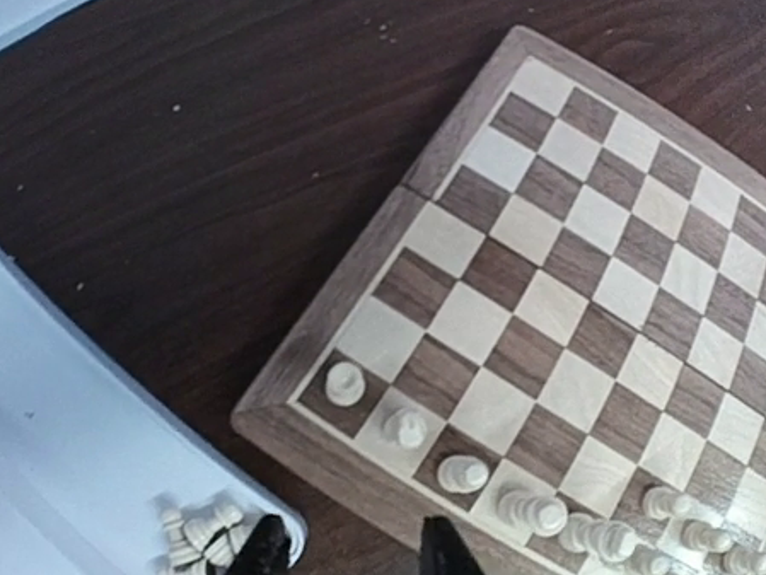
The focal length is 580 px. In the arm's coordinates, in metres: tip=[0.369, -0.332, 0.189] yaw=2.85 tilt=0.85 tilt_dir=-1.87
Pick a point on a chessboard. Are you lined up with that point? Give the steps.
Chessboard: at (609, 316)
Where the gripper would land if lowered vertically: (350, 511)
Offset right in the image ≈ 0.128 m
Offset up in the image ≈ 0.086 m
Image right, in the arm's axes = (cos(yaw), sin(yaw)) = (cos(2.85), sin(2.85)) = (-0.958, 0.287)
Image up, in the arm's axes = (-sin(yaw), cos(yaw)) = (-0.287, -0.958)
Move = offset right * image right + offset up * image up = 0.128 * (-0.958, 0.287) + 0.086 * (-0.287, -0.958) = (-0.147, -0.046) m
New position = tip + move = (0.369, -0.332) + (-0.147, -0.046) = (0.222, -0.378) m
Length of the move = sqrt((-0.147)^2 + (-0.046)^2) = 0.154 m
Lined up (within 0.02 m)? 0.154 >= 0.02, so no
